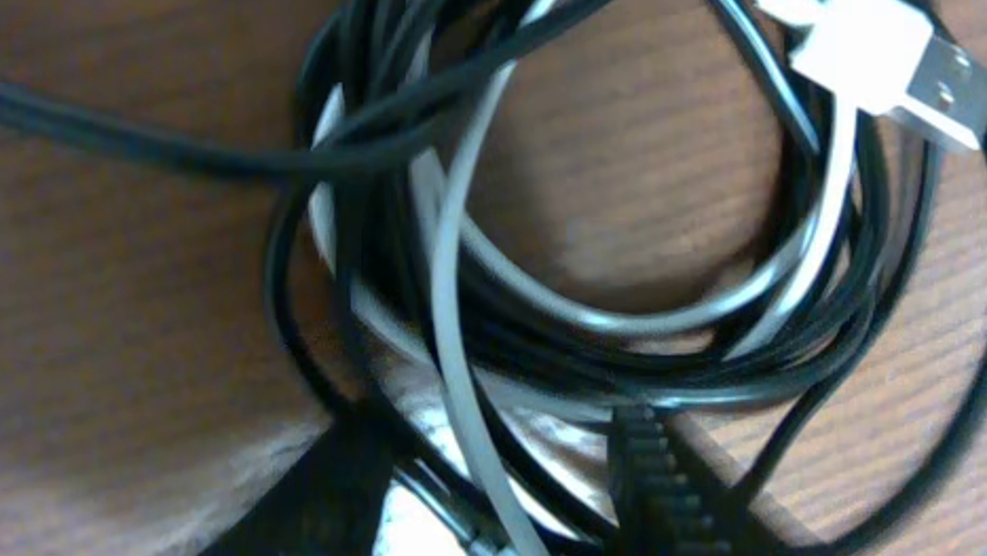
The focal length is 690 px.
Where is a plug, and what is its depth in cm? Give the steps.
Position in the image: (871, 53)
Edges: (876, 116), (929, 21)
Span in the image = √((929 − 876)² + (116 − 21)²) = 109 px
True span ≈ 1.4 cm
Distance = focal length × true span ÷ span in the image = 690 × 1.4 ÷ 109 = 8.9 cm
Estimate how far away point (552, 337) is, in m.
0.104
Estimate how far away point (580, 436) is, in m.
0.116
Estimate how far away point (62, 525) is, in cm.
9.6
